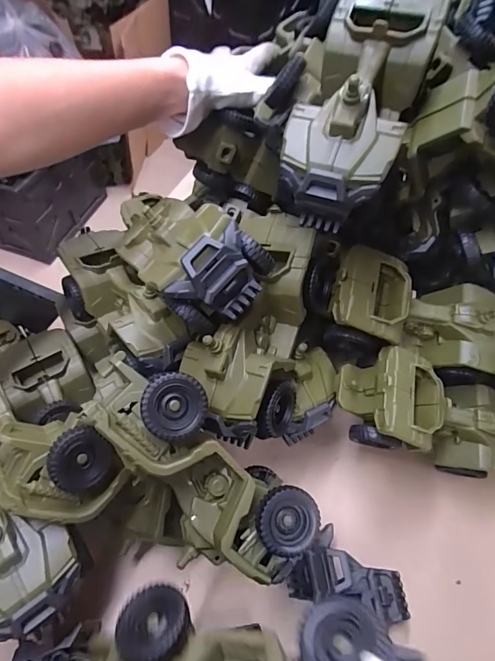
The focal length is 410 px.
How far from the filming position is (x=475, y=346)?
0.374m

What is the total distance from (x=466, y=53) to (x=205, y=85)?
233 mm

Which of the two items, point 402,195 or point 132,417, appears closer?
point 132,417

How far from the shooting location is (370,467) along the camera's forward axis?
45.0 centimetres

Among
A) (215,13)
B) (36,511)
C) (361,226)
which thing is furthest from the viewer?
(215,13)

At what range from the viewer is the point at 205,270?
275mm

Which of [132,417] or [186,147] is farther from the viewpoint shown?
[186,147]

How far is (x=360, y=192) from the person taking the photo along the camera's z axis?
0.929 ft

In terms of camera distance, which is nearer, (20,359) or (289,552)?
(289,552)

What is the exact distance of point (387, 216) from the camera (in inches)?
15.84

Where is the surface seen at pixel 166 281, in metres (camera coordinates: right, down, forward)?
(-0.057, -0.034, 0.282)

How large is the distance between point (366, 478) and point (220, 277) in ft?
0.948

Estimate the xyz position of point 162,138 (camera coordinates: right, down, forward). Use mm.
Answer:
(-375, -845, 1750)

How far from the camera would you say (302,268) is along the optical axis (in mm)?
322

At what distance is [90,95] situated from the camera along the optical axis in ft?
0.963

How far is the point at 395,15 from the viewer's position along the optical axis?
0.293 metres

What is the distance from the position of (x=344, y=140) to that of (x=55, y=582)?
35.9 cm

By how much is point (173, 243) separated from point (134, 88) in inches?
5.54

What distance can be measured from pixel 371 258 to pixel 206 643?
0.303m

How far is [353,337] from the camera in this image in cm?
37.3

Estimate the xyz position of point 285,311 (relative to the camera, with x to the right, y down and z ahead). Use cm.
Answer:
(3.0, -1.6, 34.2)

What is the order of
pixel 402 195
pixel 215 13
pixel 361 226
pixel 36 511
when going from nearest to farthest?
pixel 36 511
pixel 402 195
pixel 361 226
pixel 215 13

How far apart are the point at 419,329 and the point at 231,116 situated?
0.269 metres
